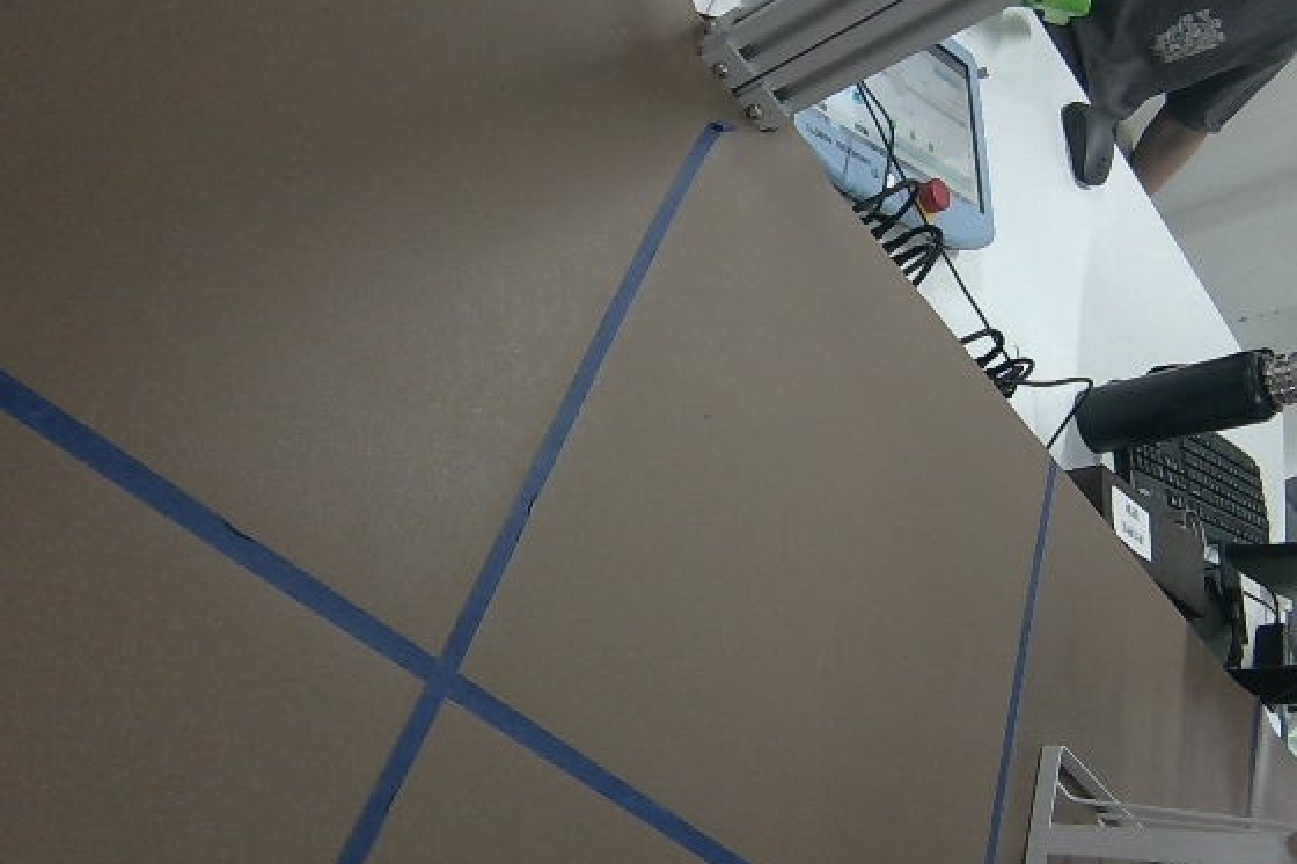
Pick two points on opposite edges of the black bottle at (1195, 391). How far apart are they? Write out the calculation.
Real size ≈ 6.6 cm
Edges: (1190, 365), (1203, 431)
Apparent size = sqrt((1203 - 1190)^2 + (431 - 365)^2) = 67 px
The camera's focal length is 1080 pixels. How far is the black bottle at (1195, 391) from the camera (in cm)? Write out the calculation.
Depth = focal length * real size / apparent size = 1080 * 6.6 / 67 = 106.4 cm
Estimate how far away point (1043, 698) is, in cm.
74.5
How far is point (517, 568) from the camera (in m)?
0.448
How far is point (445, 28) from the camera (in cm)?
48.6
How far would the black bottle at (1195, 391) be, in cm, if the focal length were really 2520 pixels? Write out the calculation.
Depth = focal length * real size / apparent size = 2520 * 6.6 / 67 = 248.2 cm
